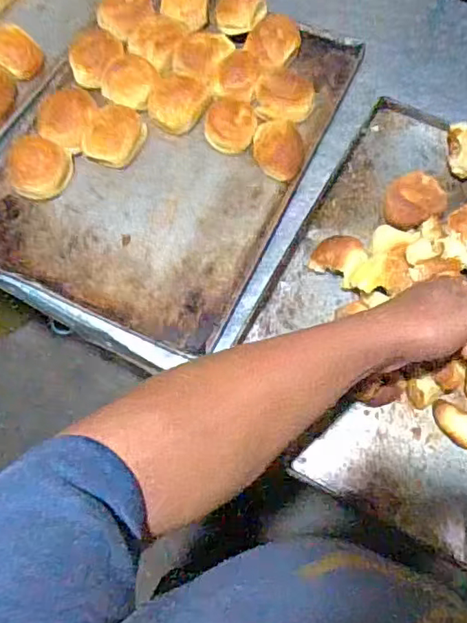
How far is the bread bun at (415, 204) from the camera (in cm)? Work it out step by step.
Endpoints: (383, 201), (447, 201)
True span: about 7.0 cm
Apparent span = 447 - 383 = 64 px
Focal length: about 550 px
Depth = focal length * true span / apparent span = 550 * 7.0 / 64 = 60.2 cm
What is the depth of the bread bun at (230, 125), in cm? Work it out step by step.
Endpoints: (230, 97), (230, 154)
True span: about 6.6 cm
Apparent span = 154 - 97 = 57 px
Depth = focal length * true span / apparent span = 550 * 6.6 / 57 = 63.7 cm
